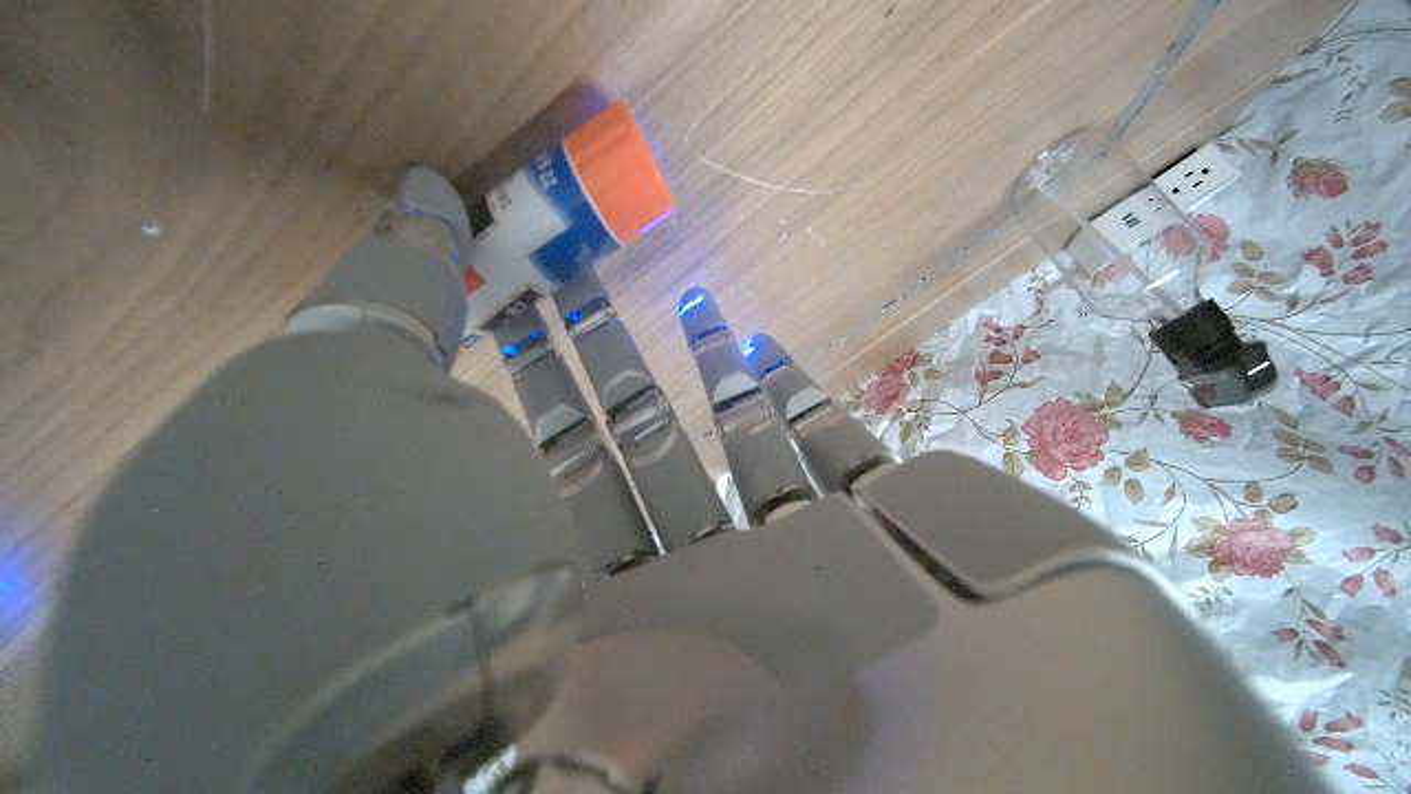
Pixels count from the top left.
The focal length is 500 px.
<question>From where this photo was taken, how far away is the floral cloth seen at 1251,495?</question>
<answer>48.5 cm, roughly.</answer>
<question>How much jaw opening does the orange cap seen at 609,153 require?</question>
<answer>My estimate is 1.7 cm.</answer>
